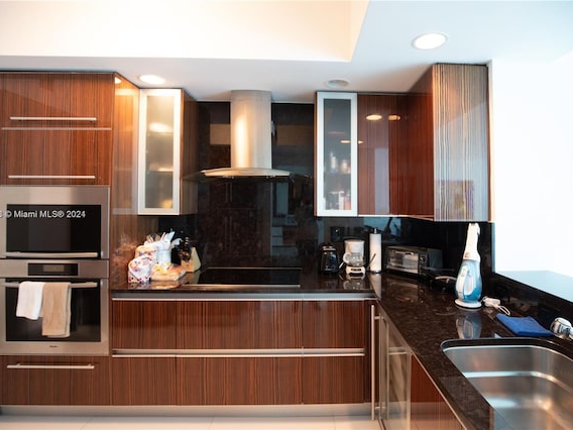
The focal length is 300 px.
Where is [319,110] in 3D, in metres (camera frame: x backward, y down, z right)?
(-2.10, -0.74, 0.23)

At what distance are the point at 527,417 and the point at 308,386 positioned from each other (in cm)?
106

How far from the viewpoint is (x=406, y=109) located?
82.0 inches

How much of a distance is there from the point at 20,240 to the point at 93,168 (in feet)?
2.00

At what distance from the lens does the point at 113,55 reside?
160 cm

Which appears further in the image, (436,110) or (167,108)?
(167,108)

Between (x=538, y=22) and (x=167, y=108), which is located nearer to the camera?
(x=538, y=22)

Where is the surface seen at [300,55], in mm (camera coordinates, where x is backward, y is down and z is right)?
(-1646, -883, 73)

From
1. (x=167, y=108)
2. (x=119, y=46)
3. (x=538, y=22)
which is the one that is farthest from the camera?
(x=167, y=108)

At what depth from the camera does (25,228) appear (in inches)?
68.6

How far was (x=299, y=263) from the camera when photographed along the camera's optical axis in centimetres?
240

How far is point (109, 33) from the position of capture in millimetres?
1604

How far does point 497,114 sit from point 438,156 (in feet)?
1.32

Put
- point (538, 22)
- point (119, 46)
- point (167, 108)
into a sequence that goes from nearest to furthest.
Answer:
point (538, 22) < point (119, 46) < point (167, 108)

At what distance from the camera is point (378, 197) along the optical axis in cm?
214

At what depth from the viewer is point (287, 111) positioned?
238cm

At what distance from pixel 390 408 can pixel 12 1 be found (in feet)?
9.69

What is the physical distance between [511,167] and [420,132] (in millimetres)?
521

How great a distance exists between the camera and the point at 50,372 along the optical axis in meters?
1.74

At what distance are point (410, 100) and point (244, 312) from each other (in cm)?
175

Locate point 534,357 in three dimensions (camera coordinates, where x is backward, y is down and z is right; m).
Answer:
(-1.20, 0.56, 0.98)

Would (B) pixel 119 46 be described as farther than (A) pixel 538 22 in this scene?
Yes

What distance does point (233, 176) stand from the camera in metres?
2.03
